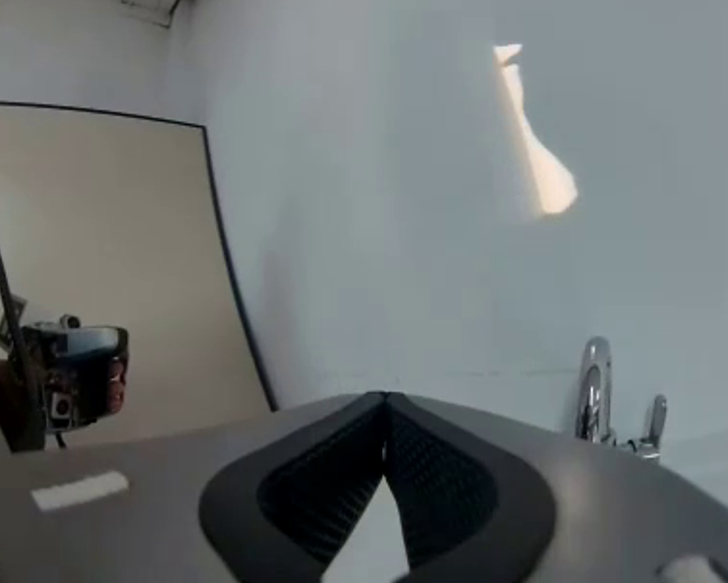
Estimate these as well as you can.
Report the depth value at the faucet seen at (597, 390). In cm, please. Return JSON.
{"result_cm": 25.6}

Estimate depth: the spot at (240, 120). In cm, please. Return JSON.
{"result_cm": 76.8}

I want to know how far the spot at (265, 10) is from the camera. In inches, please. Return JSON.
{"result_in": 25.6}

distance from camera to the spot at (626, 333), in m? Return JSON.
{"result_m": 0.309}

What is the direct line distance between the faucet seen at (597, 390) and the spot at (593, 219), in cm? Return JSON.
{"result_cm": 21.9}

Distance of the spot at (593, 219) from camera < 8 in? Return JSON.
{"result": false}

